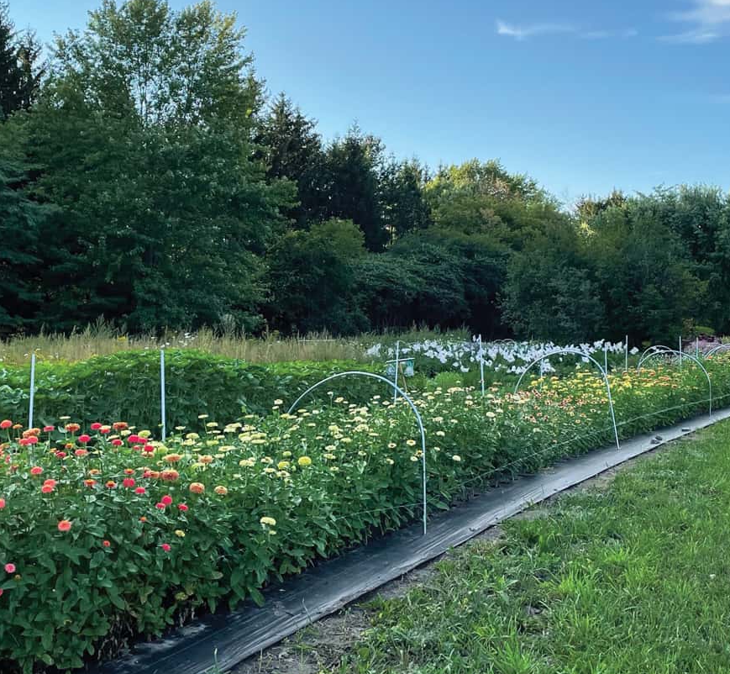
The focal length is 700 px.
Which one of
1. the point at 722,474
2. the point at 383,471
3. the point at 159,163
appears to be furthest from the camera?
the point at 159,163

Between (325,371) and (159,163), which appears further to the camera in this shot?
(159,163)

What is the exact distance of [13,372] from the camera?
18.3 ft

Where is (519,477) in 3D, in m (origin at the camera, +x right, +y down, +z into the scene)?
(1.26, 1.14, 5.72)

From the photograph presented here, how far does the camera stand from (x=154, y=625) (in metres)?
2.84

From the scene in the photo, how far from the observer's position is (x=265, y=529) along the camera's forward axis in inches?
126

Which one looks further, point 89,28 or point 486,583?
point 89,28

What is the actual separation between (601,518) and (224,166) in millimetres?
13317

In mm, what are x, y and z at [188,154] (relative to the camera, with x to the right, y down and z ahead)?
(-3944, -4102, 15638)

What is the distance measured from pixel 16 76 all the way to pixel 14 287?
8.55 m

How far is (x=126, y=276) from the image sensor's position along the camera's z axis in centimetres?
1518

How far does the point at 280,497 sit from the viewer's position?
346 centimetres

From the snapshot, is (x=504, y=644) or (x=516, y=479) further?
(x=516, y=479)

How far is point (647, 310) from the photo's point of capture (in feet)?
53.6

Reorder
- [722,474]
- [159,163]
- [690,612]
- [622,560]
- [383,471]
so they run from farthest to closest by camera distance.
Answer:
[159,163] > [722,474] > [383,471] > [622,560] > [690,612]

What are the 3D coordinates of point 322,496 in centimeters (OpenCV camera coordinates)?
(-22, 82, 367)

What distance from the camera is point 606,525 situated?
166 inches

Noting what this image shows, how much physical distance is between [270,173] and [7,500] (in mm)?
22567

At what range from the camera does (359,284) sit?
19593 millimetres

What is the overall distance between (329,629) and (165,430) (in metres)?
3.27

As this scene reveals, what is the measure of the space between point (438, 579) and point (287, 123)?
76.6ft

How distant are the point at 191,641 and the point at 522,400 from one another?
4.96 metres

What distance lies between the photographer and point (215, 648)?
278 cm
